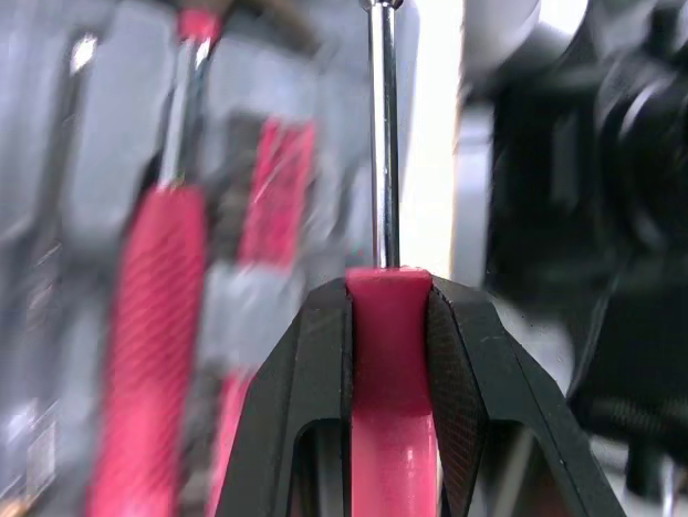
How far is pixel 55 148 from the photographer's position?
0.116 metres

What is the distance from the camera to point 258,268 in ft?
0.439

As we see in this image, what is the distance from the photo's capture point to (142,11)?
0.407 ft

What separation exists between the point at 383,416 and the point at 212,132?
9.6 centimetres

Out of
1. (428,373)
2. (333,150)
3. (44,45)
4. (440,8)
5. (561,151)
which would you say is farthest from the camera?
(561,151)

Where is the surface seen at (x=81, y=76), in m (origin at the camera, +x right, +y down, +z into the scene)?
(-0.072, -0.050, 0.118)

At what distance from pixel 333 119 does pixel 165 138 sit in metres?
0.055

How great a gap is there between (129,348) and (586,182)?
235 mm

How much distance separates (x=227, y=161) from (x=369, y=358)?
80 millimetres

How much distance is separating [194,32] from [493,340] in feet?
0.398

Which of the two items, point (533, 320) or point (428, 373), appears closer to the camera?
point (428, 373)

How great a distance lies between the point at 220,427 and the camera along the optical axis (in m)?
0.131

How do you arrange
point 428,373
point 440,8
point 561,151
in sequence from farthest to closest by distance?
point 561,151 → point 440,8 → point 428,373

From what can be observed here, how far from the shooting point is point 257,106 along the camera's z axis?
0.135 meters

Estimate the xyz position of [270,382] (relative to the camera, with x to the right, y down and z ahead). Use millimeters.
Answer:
(-11, 19, 66)

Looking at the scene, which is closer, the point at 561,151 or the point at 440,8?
the point at 440,8

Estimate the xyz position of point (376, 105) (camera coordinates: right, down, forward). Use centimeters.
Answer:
(0.7, -3.3, 9.2)

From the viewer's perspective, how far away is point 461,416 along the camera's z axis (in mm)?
66

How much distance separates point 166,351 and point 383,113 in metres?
0.089

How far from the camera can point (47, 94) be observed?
0.114 m

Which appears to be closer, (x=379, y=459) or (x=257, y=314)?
(x=379, y=459)

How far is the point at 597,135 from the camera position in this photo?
23.5 cm

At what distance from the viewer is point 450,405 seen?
72mm
